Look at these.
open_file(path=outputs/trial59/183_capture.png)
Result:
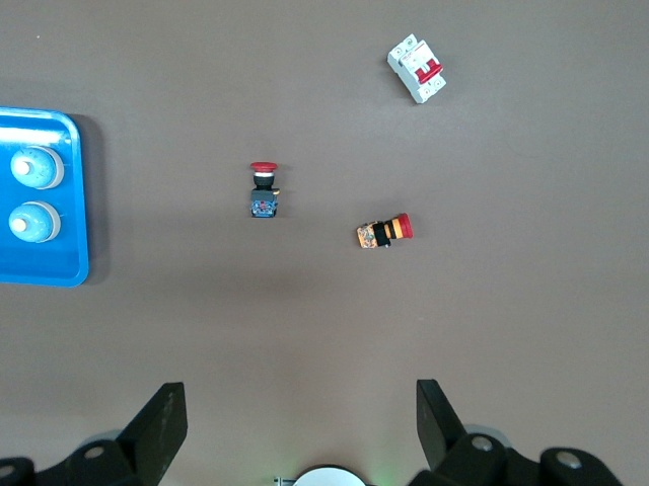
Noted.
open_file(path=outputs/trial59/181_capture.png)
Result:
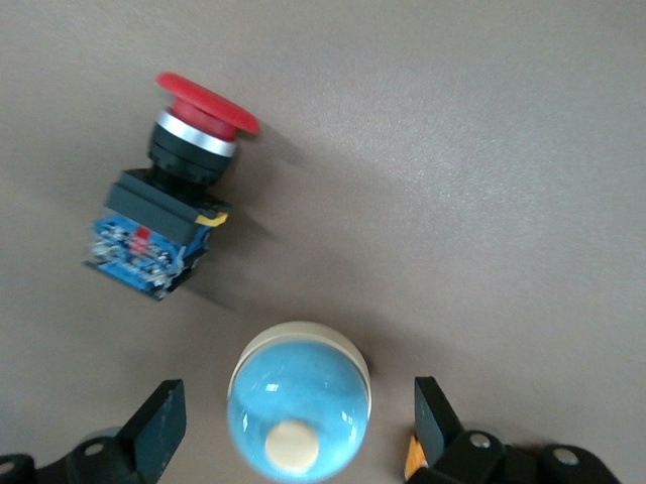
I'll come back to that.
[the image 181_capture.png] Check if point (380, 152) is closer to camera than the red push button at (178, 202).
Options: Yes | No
No

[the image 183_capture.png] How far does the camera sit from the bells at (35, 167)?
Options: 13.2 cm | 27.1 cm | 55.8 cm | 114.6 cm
55.8 cm

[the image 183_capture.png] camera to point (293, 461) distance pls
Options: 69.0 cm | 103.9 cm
69.0 cm

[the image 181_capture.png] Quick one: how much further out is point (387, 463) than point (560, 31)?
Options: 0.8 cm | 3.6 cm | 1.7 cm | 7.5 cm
3.6 cm

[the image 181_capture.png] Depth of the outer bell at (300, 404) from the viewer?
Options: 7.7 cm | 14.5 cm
14.5 cm

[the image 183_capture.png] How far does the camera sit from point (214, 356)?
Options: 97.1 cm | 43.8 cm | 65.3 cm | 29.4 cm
65.3 cm

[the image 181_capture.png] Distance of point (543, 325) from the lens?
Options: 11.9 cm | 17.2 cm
17.2 cm

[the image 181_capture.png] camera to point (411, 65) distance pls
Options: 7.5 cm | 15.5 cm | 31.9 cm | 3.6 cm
15.5 cm

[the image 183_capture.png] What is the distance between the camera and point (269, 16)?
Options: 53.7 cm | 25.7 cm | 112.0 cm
53.7 cm

